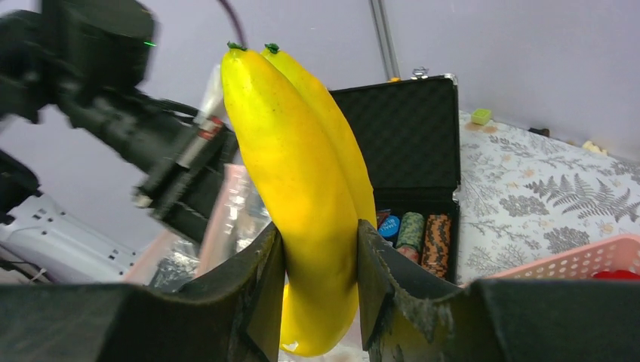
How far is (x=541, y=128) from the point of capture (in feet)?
2.249

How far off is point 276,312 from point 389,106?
53.7 centimetres

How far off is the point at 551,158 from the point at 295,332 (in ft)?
2.170

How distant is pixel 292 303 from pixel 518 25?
69.2 centimetres

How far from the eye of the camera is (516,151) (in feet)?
2.157

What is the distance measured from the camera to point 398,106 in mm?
585

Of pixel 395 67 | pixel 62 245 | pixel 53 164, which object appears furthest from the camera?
pixel 395 67

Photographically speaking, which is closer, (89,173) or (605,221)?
(605,221)

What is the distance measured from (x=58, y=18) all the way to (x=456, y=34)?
0.729 metres

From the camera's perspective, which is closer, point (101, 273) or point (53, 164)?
point (101, 273)

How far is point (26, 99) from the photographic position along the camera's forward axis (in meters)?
0.253

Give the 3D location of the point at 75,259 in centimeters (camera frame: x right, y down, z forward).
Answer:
(-35.0, 10.6, 45.5)

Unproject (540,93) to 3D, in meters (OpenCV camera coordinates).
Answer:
(0.433, -0.183, 0.645)

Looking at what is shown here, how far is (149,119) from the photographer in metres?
0.277

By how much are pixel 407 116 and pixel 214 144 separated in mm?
402

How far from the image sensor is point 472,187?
2.058 feet

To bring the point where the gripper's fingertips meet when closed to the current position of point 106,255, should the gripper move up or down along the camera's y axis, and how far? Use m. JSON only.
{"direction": "down", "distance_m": 0.085}

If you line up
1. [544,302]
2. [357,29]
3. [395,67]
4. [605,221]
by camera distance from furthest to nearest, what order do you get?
[395,67]
[357,29]
[605,221]
[544,302]

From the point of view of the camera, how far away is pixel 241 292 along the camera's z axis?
7.2cm

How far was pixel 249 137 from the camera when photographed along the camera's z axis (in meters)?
0.110

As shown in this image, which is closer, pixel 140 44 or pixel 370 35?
pixel 140 44

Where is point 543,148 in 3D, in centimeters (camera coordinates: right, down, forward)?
(43.6, -7.3, 64.1)

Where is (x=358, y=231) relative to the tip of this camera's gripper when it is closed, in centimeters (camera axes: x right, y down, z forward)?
(1.5, 0.0, -2.3)

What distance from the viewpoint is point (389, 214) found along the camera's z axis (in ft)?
2.034

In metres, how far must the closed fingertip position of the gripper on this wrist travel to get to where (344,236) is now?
0.027

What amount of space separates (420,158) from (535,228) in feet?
0.712

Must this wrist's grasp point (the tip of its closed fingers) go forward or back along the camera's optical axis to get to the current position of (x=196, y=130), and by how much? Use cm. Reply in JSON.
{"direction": "forward", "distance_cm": 12.0}
